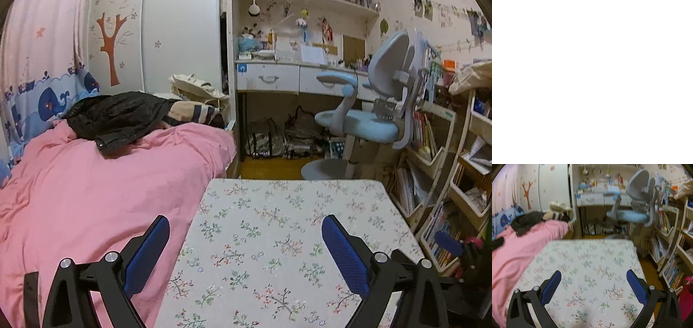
1. what is distance of the floral tablecloth at x=588, y=260 to the camera
Use inches. Number only.
12.8
2. Estimate how far from the lens the blue desk chair at x=632, y=215 is. Use inches. Number only.
22.1
3. How far back from the lens is pixel x=632, y=276? Use inches. Number only.
3.6
4. Say the depth of pixel x=575, y=215. Use inches. Number only.
44.4
5. what depth is pixel x=619, y=299 at
Use inches. Number only.
6.8
6. So how far away from us is pixel x=620, y=226 in this picture? Use inches. Number only.
58.6
7. distance from camera to pixel x=589, y=246? Use inches. Number only.
16.4
